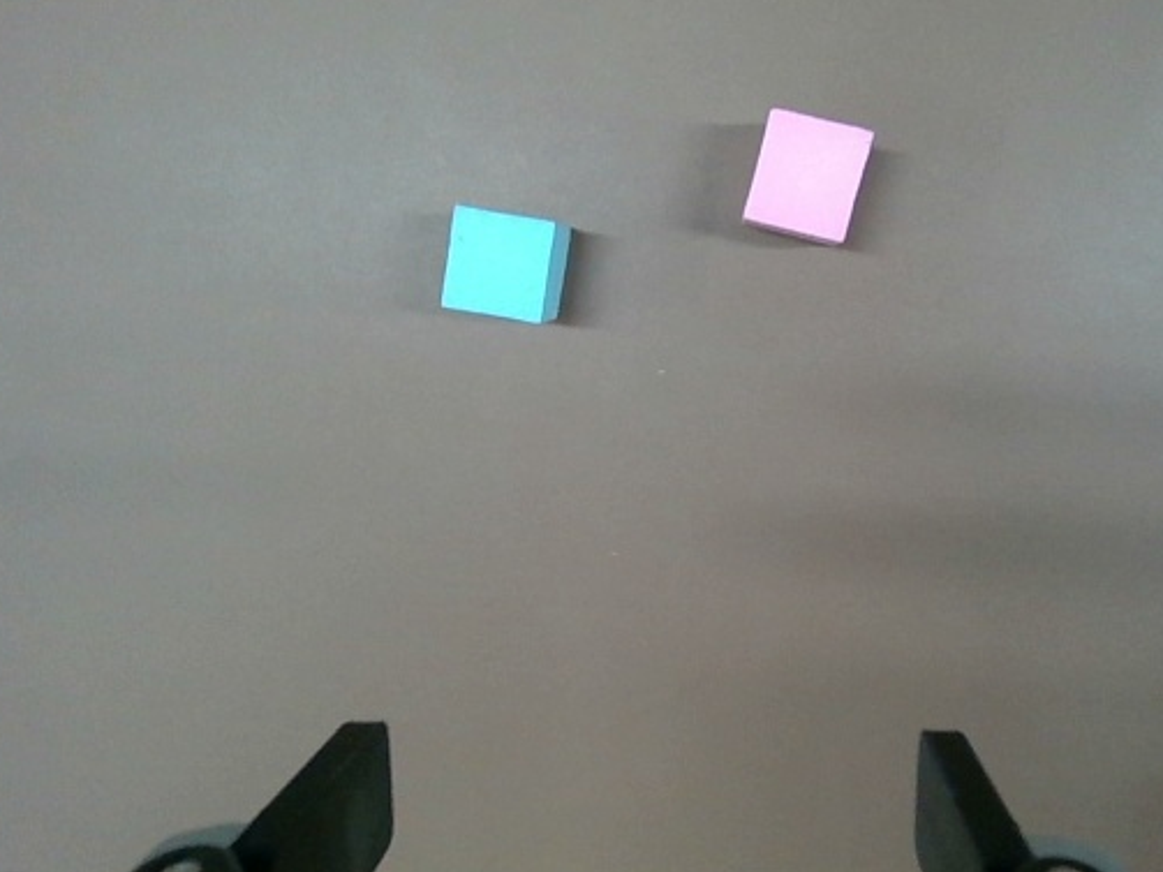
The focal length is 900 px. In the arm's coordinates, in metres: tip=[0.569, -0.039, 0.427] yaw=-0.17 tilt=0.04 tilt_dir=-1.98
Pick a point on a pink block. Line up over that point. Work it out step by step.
Pink block: pixel (810, 163)
Where the gripper would land: (704, 445)
Offset right in the picture ≈ 0.064 m
Offset up in the picture ≈ 0.170 m
Picture right, in the arm's axes = (cos(yaw), sin(yaw)) = (cos(-0.17), sin(-0.17)) = (0.986, -0.169)
Picture up, in the arm's axes = (-sin(yaw), cos(yaw)) = (0.169, 0.986)
Move = offset right · picture right + offset up · picture up = 0.064 · (0.986, -0.169) + 0.170 · (0.169, 0.986) = (0.092, 0.157) m
New position = tip + move = (0.569, -0.039) + (0.092, 0.157) = (0.661, 0.118) m
Distance to move = √(0.092² + 0.157²) = 0.182 m
Lined up before moving (within 0.02 m)? 0.182 ≥ 0.02, so no
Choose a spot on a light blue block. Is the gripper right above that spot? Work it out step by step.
Light blue block: pixel (507, 260)
Where the gripper would land: (704, 445)
Offset right in the picture ≈ -0.110 m
Offset up in the picture ≈ 0.119 m
Picture right, in the arm's axes = (cos(yaw), sin(yaw)) = (cos(-0.17), sin(-0.17)) = (0.986, -0.169)
Picture up, in the arm's axes = (-sin(yaw), cos(yaw)) = (0.169, 0.986)
Move = offset right · picture right + offset up · picture up = -0.110 · (0.986, -0.169) + 0.119 · (0.169, 0.986) = (-0.088, 0.136) m
New position = tip + move = (0.569, -0.039) + (-0.088, 0.136) = (0.481, 0.097) m
Distance to move = √((-0.088)² + 0.136²) = 0.162 m
Lined up (within 0.02 m)? 0.162 ≥ 0.02, so no
